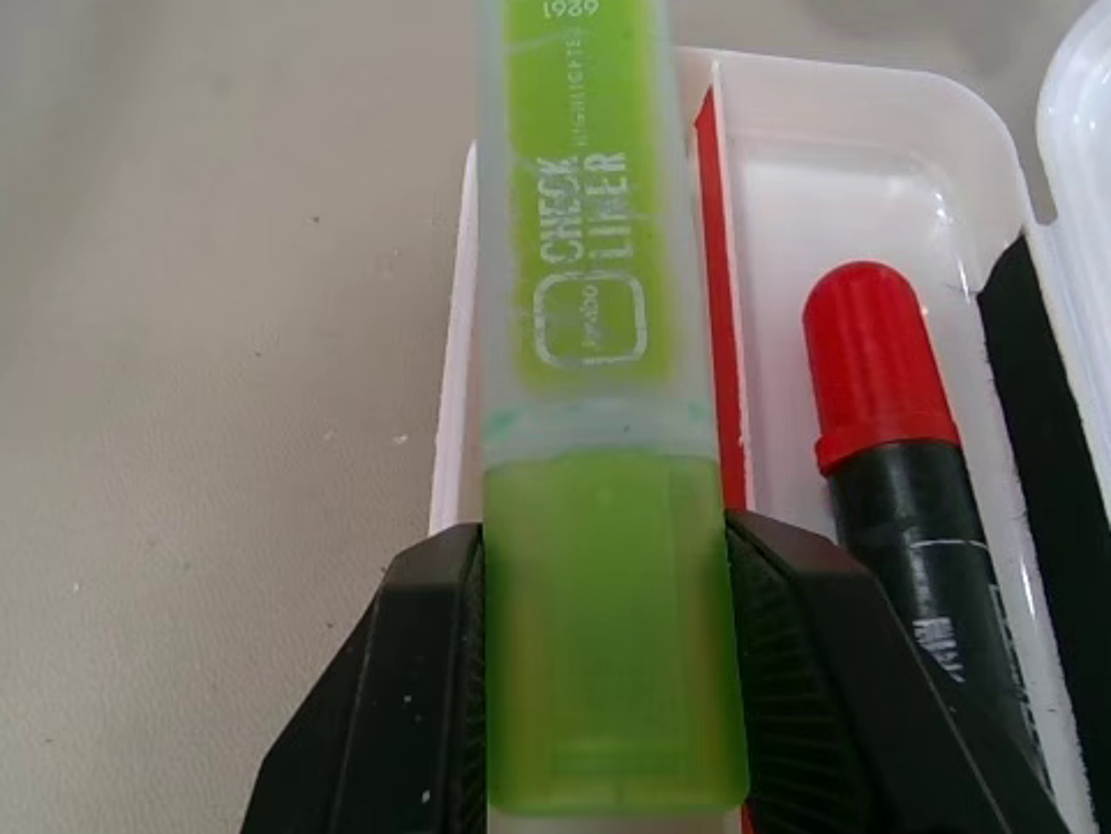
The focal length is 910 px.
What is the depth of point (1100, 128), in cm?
14.0
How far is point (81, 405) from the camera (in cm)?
13.4
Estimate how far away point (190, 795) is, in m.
0.11
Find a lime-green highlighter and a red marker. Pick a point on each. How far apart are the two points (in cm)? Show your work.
Lime-green highlighter: at (599, 382), depth ≈ 9.5 cm
Red marker: at (888, 400), depth ≈ 12.6 cm
Gap across the image ≈ 4.3 cm
Depth gap = 12.6 − 9.5 = 3.1 cm
Total distance = √(gap across the image² + depth gap²) = √(4.3² + 3.1²) = 5.3 cm
